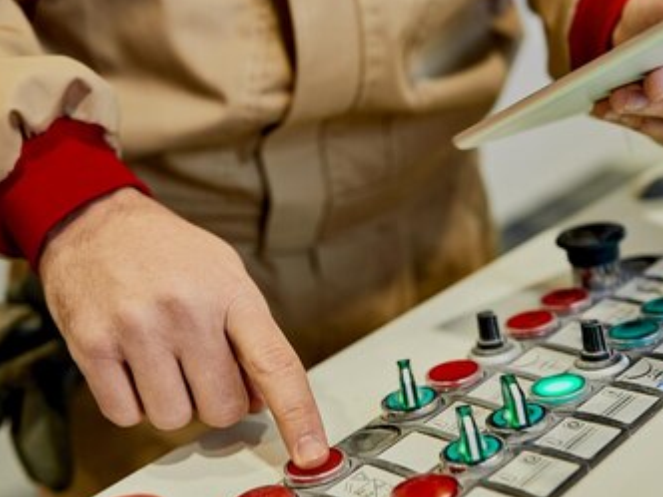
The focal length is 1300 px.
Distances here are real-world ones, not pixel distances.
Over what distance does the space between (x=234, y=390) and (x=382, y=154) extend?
331 millimetres

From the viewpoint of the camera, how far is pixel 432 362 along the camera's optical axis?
2.49 ft

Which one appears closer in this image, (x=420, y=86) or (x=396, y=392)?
(x=396, y=392)

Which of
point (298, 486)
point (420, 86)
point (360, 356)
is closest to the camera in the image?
point (298, 486)

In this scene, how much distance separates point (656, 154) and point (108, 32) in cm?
136

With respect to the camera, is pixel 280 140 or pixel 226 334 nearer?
pixel 226 334

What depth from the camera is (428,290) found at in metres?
1.07

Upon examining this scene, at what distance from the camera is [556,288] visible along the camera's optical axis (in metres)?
0.84

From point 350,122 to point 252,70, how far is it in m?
0.10

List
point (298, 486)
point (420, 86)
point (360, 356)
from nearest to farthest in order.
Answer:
point (298, 486)
point (360, 356)
point (420, 86)

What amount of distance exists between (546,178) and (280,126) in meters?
1.55

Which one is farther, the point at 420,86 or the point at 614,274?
the point at 420,86

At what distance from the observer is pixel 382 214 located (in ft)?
3.34

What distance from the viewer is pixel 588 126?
2.46 m

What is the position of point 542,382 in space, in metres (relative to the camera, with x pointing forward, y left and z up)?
(0.66, -0.11, -0.07)

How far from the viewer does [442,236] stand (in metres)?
1.07

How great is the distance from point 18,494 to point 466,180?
2.64ft

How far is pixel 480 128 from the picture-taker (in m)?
0.73

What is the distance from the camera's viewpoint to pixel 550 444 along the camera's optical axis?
612mm

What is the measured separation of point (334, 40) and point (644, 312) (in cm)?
28

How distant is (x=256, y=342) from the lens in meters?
0.66

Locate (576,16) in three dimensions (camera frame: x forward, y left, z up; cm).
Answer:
(90, -17, 16)

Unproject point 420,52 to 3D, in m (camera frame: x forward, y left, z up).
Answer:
(0.96, -0.07, 0.15)
